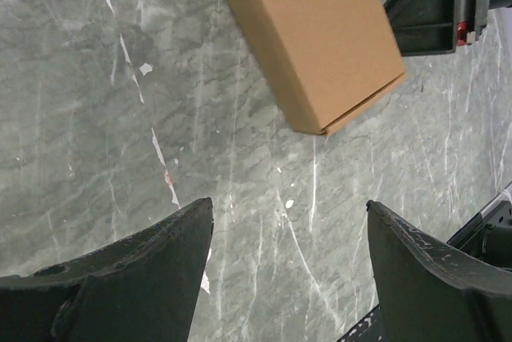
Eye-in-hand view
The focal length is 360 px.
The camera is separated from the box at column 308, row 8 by 9.2 inches.
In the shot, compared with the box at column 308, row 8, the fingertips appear lower.
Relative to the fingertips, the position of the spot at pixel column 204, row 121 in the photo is higher.
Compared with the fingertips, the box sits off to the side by 0.3 inches to the right.
